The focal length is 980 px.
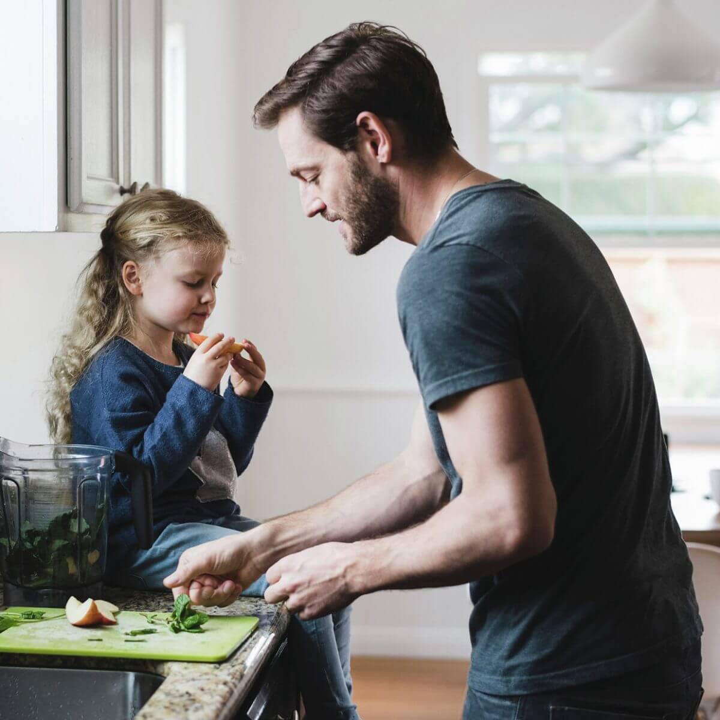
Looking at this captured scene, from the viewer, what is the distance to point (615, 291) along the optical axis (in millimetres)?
1175

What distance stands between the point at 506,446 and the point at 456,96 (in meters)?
2.88

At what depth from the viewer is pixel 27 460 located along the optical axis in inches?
56.9

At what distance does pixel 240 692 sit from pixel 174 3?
7.72 ft

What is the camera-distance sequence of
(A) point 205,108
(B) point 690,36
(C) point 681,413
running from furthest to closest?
(C) point 681,413 → (A) point 205,108 → (B) point 690,36

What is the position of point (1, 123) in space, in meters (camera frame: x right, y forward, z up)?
(-0.56, 1.54, 0.37)

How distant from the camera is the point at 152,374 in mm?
1700

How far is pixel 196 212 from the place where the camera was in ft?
6.02

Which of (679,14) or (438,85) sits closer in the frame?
(438,85)

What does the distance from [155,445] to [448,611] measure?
2.46m

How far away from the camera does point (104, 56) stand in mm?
1732

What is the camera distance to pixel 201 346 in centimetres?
165

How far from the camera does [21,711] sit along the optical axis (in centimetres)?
128

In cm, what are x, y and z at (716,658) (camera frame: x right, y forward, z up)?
(88, 241, -73)

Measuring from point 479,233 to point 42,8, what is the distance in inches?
35.2

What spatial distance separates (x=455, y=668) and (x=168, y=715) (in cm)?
277

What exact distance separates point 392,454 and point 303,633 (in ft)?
7.27

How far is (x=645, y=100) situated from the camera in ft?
12.6

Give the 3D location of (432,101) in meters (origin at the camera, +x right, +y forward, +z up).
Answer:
(0.09, 1.27, 0.34)

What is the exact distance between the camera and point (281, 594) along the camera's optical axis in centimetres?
123

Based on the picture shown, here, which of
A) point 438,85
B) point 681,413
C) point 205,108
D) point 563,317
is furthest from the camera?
point 681,413

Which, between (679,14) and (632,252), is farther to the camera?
(632,252)
